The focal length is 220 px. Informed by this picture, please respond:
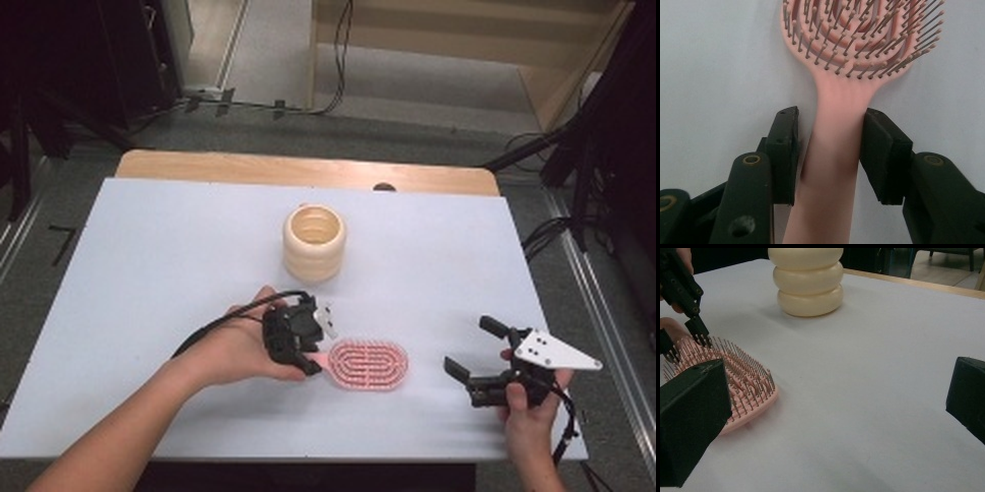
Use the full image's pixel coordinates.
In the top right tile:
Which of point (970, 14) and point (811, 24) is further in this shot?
point (970, 14)

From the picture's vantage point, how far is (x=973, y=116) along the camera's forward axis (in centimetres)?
12.6

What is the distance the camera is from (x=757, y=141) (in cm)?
11.0

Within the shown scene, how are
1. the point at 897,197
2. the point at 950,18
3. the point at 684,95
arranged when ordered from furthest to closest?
1. the point at 950,18
2. the point at 684,95
3. the point at 897,197

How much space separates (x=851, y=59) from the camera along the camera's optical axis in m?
0.092

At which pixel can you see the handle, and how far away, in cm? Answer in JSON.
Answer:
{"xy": [834, 152], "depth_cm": 8.8}

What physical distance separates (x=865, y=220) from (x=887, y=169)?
55mm

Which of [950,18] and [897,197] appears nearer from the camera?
[897,197]

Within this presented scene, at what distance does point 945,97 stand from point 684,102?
13.8 cm

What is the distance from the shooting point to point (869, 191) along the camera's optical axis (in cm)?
11.6

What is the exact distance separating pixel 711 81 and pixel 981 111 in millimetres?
146

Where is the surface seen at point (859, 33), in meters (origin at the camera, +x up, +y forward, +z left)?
(0.037, 0.092, -0.015)

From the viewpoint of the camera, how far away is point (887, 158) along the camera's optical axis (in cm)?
7.2

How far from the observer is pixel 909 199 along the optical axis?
0.228ft

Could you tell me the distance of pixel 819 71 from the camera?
92 mm

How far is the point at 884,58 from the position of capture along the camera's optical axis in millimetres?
94

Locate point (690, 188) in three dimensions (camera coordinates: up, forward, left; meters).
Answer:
(-0.033, 0.105, 0.066)
